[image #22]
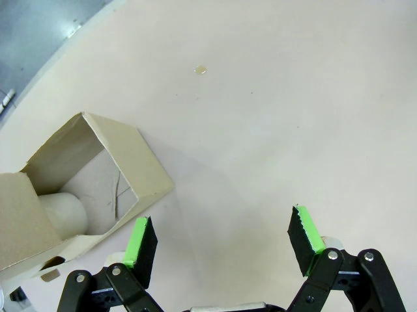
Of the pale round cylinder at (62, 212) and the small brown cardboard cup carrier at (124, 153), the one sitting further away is the pale round cylinder.
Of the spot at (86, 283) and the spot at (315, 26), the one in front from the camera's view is the spot at (86, 283).
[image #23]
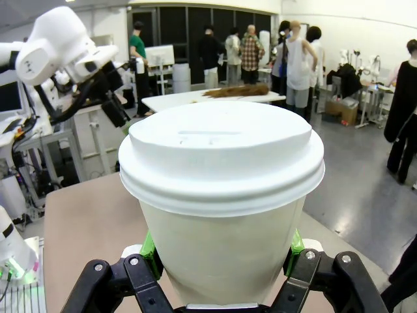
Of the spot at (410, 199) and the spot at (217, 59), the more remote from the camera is the spot at (217, 59).
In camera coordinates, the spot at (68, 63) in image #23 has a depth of 0.397 m.
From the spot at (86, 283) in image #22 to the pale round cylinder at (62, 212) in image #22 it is 0.173 m.
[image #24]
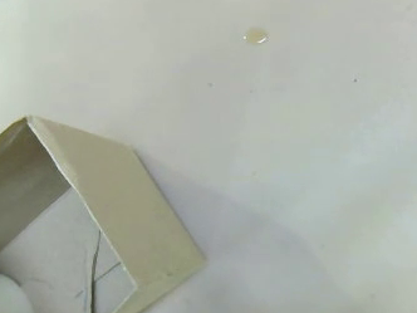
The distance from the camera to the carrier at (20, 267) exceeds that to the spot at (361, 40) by 0.040 m.
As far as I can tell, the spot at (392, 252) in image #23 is 1.446 m from the camera.
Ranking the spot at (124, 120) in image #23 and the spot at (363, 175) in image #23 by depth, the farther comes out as the spot at (363, 175) in image #23.
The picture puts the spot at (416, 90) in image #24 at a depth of 0.225 m.
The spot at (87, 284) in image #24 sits 0.262 m from the camera.
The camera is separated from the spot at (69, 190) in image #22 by 0.267 m.
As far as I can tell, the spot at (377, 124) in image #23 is 4.035 m from the camera.
